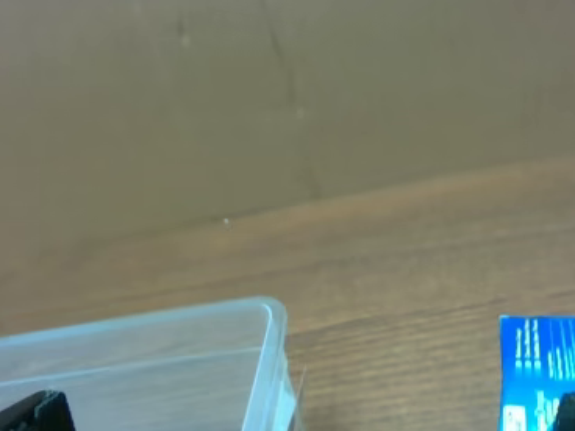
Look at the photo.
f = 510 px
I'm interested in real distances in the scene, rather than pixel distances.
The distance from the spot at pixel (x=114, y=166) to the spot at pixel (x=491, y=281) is 48.1 cm.
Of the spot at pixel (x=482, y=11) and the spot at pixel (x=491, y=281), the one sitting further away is the spot at pixel (x=482, y=11).
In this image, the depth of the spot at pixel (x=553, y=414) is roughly 24.2 cm.
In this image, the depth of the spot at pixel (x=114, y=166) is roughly 66.2 cm.
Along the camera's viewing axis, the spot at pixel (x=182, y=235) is 67.0 cm out.
